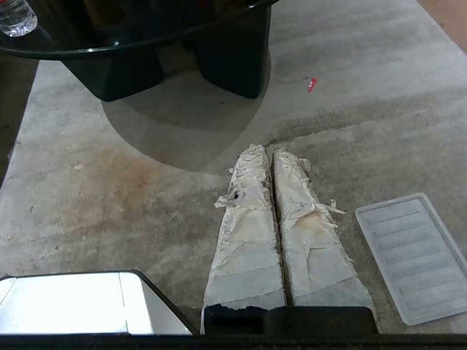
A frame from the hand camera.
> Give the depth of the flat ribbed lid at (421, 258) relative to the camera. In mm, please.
694 mm
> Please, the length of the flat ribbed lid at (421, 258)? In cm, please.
27.2 cm
